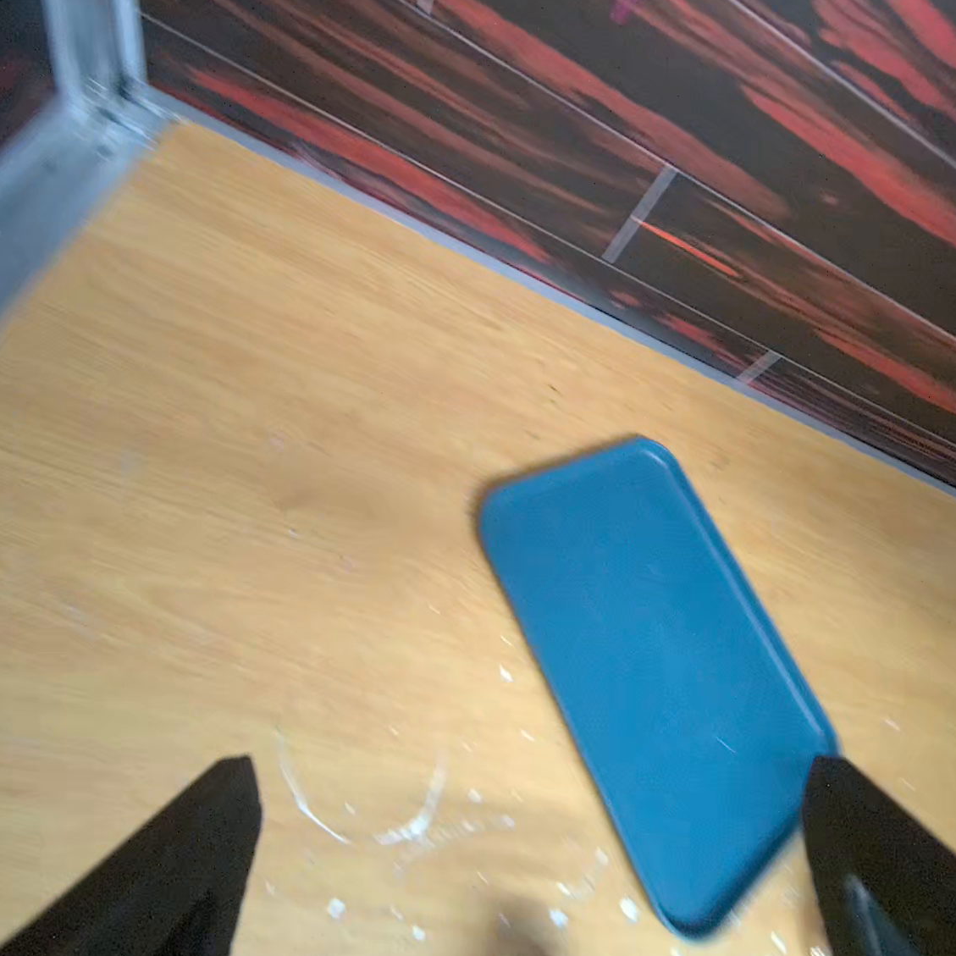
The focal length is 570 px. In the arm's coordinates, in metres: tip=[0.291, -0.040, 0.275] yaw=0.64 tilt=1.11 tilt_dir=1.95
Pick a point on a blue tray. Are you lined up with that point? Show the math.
Blue tray: at (700, 728)
Spot straight below the gripper: (288, 838)
Error right in the picture: about 0.281 m
Error up in the picture: about 0.068 m
Picture right, in the arm's axes = (cos(yaw), sin(yaw)) = (cos(0.64), sin(0.64)) = (0.802, 0.597)
Picture up, in the arm's axes = (-sin(yaw), cos(yaw)) = (-0.597, 0.802)
Move = error right * picture right + error up * picture up = 0.281 * (0.802, 0.597) + 0.068 * (-0.597, 0.802) = (0.185, 0.222) m
New position = tip + move = (0.291, -0.040) + (0.185, 0.222) = (0.476, 0.182) m
Distance to move = sqrt(0.185^2 + 0.222^2) = 0.289 m
Lined up (within 0.02 m)? 0.289 >= 0.02, so no
